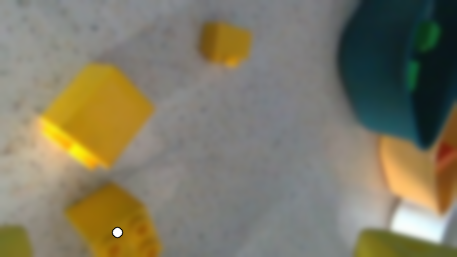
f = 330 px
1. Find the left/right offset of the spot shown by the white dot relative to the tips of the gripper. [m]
0.035 m to the left
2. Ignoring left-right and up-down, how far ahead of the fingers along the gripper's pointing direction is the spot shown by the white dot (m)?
about 0.048 m
